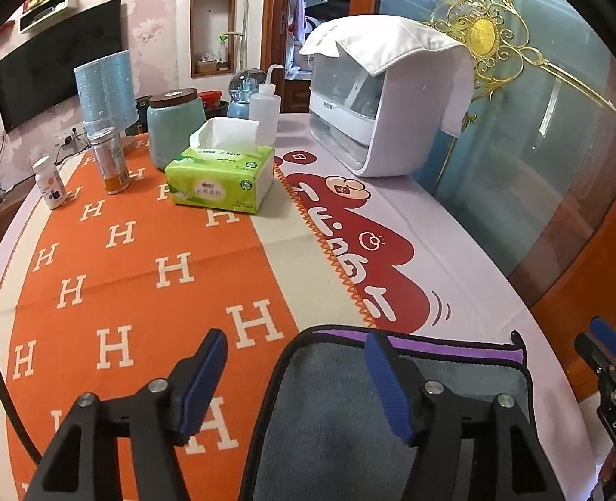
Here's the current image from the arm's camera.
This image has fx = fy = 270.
For my depth test, please say which of the orange H-patterned cloth at [123, 277] and the tissue pack at [220, 178] is the farther object. The tissue pack is further.
Looking at this photo, what's the depth of the table at [458, 242] in inches? Roughly 14.5 inches from the viewpoint.
Which is closer: the towel at [329, 427], point [476, 91]? The towel at [329, 427] is closer.
